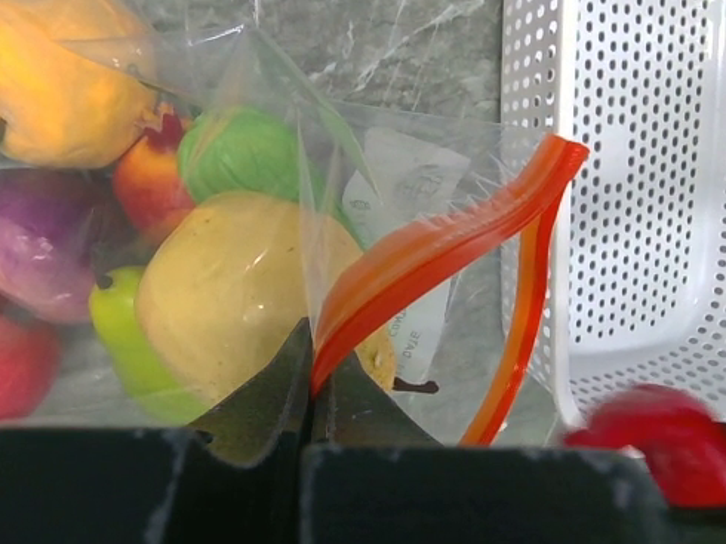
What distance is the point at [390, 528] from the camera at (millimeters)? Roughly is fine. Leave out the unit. 30
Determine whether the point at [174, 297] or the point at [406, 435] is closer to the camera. point at [406, 435]
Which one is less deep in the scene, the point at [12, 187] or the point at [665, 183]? point at [12, 187]
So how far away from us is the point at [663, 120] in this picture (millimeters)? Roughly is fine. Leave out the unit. 420
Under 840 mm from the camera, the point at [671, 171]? Yep.
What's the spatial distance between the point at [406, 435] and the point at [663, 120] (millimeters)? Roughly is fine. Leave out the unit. 421
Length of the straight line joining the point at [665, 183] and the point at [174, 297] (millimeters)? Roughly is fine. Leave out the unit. 381
